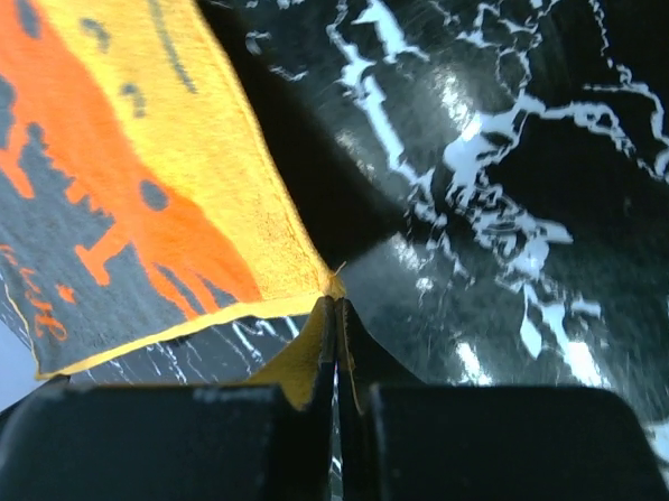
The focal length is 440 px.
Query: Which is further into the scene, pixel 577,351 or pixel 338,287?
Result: Pixel 338,287
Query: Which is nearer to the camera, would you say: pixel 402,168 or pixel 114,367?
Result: Pixel 402,168
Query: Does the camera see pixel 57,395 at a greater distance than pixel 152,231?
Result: No
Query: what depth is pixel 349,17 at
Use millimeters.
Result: Approx. 117 mm
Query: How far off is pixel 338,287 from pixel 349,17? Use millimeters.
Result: Approx. 93 mm
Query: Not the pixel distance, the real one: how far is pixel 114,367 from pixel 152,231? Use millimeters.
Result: Approx. 303 mm
